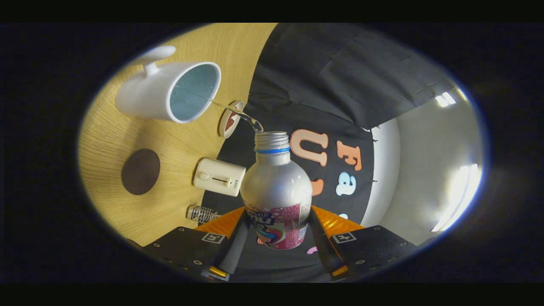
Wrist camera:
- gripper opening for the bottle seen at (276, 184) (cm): 6.1
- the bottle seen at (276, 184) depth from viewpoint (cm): 10.3
